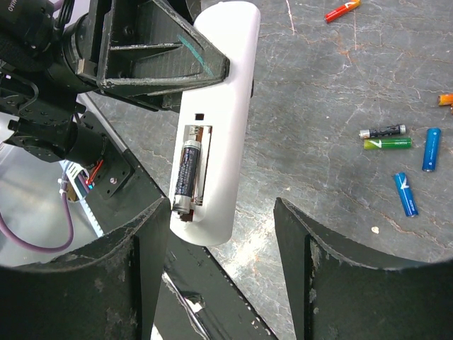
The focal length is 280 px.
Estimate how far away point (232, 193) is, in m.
0.16
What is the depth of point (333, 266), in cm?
7.0
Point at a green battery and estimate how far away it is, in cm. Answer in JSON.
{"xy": [389, 143], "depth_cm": 28.0}
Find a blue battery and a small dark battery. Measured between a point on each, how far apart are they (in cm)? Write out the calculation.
Blue battery: at (401, 182), depth ~ 26.6 cm
Small dark battery: at (398, 129), depth ~ 28.0 cm
Gap across the image ~ 5.4 cm
Depth gap = 28.0 - 26.6 = 1.4 cm
Total distance = sqrt(gap across the image**2 + depth gap**2) = sqrt(5.4**2 + 1.4**2) = 5.6 cm
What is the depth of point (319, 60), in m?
0.35
